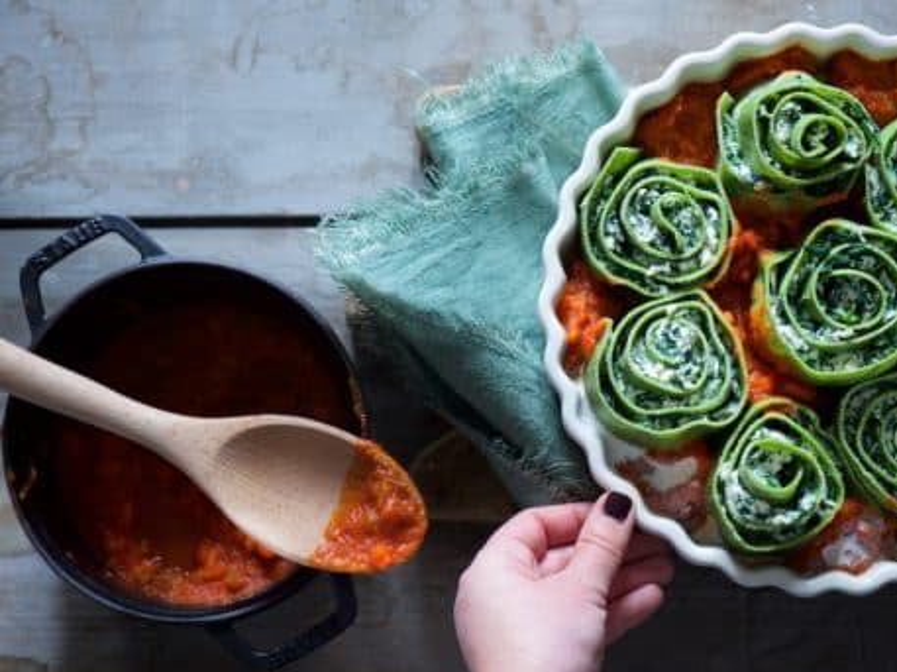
How long do you think the pot handle at (301, 639) is?
A. 10.7 cm B. 6.7 cm
B
The green pasta roll at (841, 303) — depth?
A. 42.4 cm B. 61.7 cm C. 89.9 cm
C
